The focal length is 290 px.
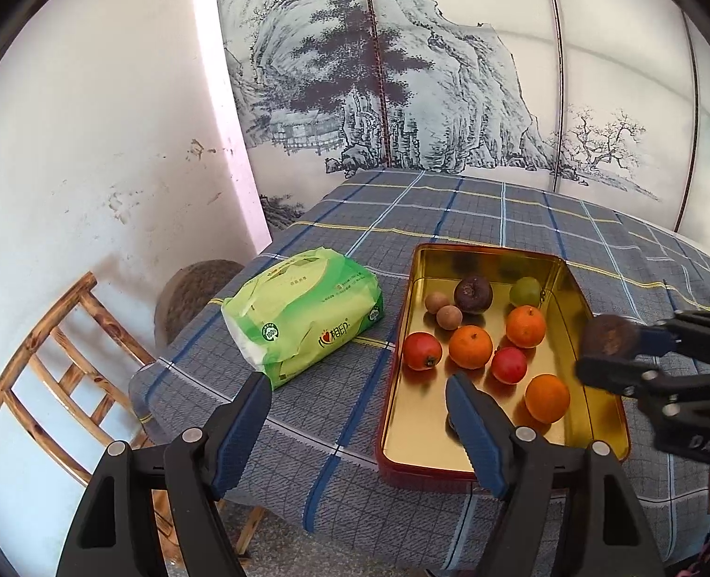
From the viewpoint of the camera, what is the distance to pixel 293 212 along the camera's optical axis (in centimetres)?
99.6

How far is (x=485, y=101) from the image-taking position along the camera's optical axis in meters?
0.580

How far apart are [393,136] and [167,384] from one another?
0.776 metres

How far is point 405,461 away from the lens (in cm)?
17.6

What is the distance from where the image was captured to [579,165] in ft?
1.874

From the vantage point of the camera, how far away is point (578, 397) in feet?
0.599

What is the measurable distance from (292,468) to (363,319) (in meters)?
0.143

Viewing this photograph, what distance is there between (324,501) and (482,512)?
0.109 meters

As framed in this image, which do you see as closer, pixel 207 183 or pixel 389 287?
pixel 389 287

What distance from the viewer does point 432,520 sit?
13.8cm

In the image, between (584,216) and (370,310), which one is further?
(584,216)

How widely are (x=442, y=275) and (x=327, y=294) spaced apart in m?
0.147

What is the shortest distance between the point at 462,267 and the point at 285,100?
0.766 meters

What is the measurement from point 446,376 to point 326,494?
0.448 ft

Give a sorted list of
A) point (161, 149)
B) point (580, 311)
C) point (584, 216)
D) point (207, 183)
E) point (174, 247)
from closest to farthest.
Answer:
point (580, 311) < point (584, 216) < point (161, 149) < point (174, 247) < point (207, 183)

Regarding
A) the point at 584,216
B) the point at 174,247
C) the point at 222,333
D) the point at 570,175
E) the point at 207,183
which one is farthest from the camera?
the point at 207,183

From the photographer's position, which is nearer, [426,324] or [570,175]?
[426,324]

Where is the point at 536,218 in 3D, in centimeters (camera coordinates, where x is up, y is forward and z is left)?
(13.2, 44.7, -33.3)

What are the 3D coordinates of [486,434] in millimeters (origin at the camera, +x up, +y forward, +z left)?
(-42, 70, -38)

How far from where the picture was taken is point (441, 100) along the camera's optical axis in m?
0.618

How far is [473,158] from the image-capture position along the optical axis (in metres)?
0.694

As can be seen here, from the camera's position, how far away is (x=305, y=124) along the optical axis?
2.529ft

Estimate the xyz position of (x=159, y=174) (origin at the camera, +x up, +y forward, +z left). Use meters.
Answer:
(0.350, 0.673, 0.586)
